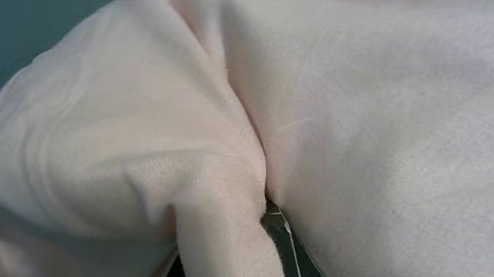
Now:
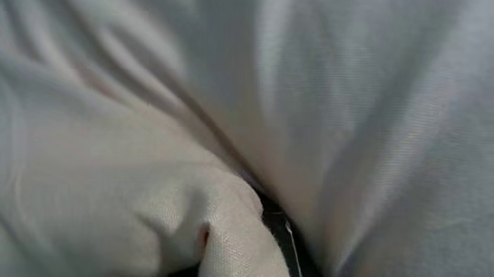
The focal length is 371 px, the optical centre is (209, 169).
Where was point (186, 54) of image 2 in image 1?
out of view
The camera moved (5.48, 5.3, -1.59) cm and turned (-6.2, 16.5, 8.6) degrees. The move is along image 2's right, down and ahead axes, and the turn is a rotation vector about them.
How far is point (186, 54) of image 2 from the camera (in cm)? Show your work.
In image 1: out of view, so can't triangulate
Estimated depth ~ 9.5 cm
